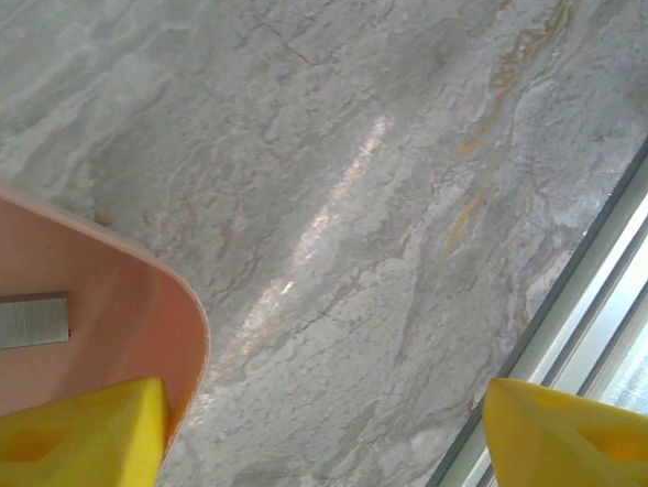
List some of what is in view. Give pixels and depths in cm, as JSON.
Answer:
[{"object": "metal rail", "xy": [612, 273], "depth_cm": 21.3}]

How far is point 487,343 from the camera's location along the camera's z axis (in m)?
0.19

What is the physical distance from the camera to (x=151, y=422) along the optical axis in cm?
8.5

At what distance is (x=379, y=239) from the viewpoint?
154 millimetres

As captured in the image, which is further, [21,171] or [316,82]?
[316,82]

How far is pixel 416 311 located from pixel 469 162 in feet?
0.20

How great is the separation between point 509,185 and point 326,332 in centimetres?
9.4

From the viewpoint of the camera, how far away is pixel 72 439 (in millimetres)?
65

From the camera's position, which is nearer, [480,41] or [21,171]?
[21,171]

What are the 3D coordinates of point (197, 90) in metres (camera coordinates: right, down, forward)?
(-0.035, -0.042, 0.119)

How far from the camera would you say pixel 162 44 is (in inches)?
4.45

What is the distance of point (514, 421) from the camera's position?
0.263 feet

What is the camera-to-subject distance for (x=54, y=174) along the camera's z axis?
0.361 ft

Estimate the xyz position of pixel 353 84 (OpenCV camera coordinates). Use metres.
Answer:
(0.009, -0.051, 0.137)

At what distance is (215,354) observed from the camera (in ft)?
0.46

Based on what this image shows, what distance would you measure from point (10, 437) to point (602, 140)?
0.22 metres

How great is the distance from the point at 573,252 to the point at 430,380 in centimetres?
9.0

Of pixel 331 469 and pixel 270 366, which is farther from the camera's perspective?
pixel 331 469
